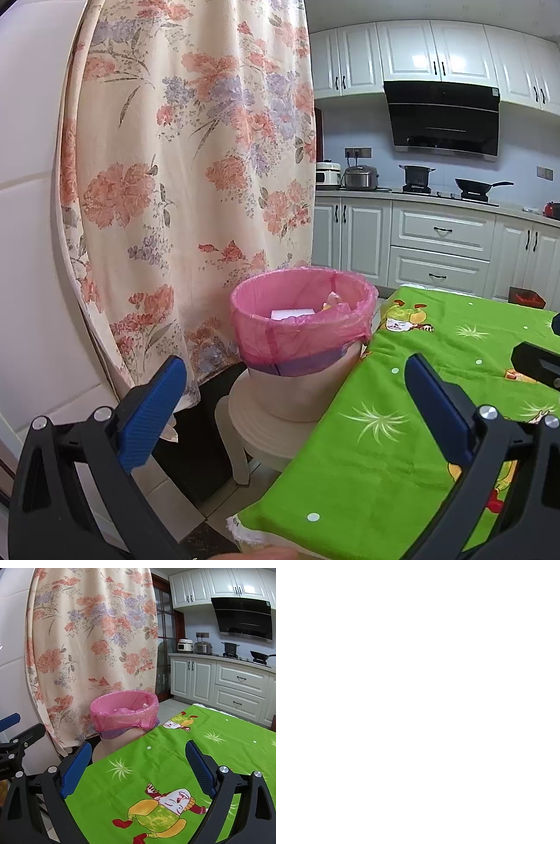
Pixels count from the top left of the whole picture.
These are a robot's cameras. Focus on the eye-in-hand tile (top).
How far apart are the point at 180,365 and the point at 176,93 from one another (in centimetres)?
46.3

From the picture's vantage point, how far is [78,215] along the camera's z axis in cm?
25.9

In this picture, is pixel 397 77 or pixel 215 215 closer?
pixel 215 215

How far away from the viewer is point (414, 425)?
0.792ft

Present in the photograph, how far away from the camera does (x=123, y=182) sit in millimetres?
312

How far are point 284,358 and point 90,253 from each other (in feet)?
1.020

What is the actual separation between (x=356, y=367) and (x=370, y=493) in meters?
0.198

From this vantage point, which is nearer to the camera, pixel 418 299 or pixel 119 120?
pixel 119 120

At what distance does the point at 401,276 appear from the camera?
176.3 centimetres

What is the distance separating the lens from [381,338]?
413mm

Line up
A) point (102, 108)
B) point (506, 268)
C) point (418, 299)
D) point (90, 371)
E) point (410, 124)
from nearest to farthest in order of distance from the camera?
point (102, 108) → point (90, 371) → point (418, 299) → point (506, 268) → point (410, 124)

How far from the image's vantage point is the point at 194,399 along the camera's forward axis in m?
0.446

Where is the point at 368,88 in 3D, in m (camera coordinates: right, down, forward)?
(0.659, -1.495, 1.594)

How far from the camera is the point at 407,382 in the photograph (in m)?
0.101

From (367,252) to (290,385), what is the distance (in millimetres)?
1658

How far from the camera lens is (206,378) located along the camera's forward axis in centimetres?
53.9

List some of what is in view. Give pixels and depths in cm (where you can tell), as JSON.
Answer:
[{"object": "hood", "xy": [444, 116], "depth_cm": 143.6}, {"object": "white fridge", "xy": [0, 258]}, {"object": "white stool", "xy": [262, 426], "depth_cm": 42.0}, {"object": "pink bag", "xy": [302, 319], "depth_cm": 33.6}, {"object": "floral curtain", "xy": [185, 173], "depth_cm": 42.7}]

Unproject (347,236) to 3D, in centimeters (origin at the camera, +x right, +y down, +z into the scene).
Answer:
(49.9, -32.4, 192.0)
